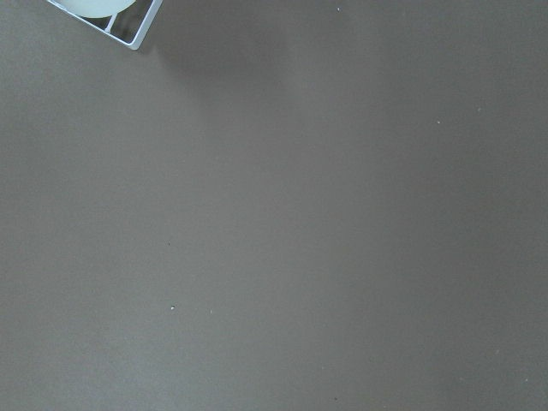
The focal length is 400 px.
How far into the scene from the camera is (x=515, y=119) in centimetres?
36.7

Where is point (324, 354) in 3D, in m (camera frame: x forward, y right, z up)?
(0.386, 0.049, -0.143)

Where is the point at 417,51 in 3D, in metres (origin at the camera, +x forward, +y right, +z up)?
(0.362, 0.130, 0.142)

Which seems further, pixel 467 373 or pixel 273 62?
pixel 467 373

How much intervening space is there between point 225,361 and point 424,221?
0.764ft

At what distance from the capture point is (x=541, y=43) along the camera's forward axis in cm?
36.1

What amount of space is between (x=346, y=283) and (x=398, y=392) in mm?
122

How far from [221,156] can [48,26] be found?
0.193m

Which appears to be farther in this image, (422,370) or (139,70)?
(422,370)

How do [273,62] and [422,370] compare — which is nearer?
[273,62]

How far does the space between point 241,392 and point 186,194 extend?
0.656ft

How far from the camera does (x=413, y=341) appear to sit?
0.386 m

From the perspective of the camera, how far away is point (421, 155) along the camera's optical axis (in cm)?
37.0

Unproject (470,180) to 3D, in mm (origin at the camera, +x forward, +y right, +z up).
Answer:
(372, 183, 26)

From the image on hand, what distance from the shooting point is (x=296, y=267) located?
37.9cm

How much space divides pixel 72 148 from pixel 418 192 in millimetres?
323

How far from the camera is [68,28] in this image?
0.357m

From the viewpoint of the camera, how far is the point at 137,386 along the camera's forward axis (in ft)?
1.271

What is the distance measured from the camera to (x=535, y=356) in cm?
38.9

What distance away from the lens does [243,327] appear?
0.383 meters

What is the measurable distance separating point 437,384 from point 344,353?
0.097 m
